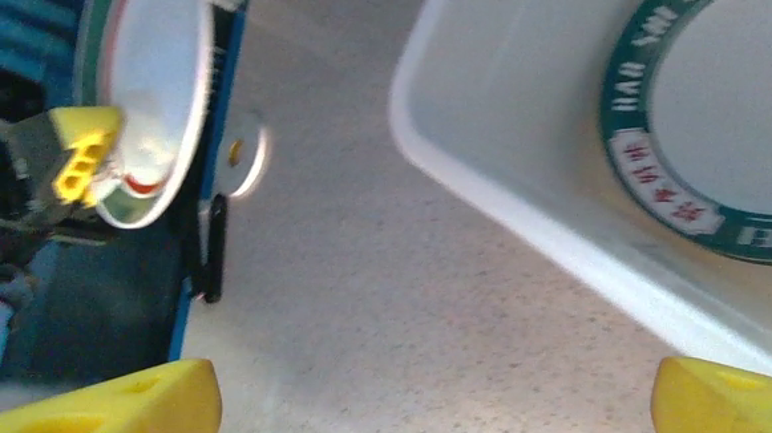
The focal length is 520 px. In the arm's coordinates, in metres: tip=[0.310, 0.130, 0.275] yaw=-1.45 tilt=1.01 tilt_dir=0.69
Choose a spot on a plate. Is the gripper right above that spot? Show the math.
Plate: at (724, 122)
Going straight down, the gripper lands at: (754, 373)
Gap right in the image ≈ 0.019 m (measured parallel to the ground, though from here the point appears left of the landing spot)
Gap up in the image ≈ 0.128 m
Image right, in the arm's axes = (cos(yaw), sin(yaw)) = (cos(-1.45), sin(-1.45)) = (0.121, -0.993)
Image up, in the arm's axes = (-sin(yaw), cos(yaw)) = (0.993, 0.121)
Move = gap right × image right + gap up × image up = 0.019 × (0.121, -0.993) + 0.128 × (0.993, 0.121) = (0.129, -0.003) m
New position = tip + move = (0.310, 0.130) + (0.129, -0.003) = (0.439, 0.127) m
Length of the move = √(0.129² + (-0.003)²) = 0.129 m
Lined up (within 0.02 m)? 0.129 ≥ 0.02, so no
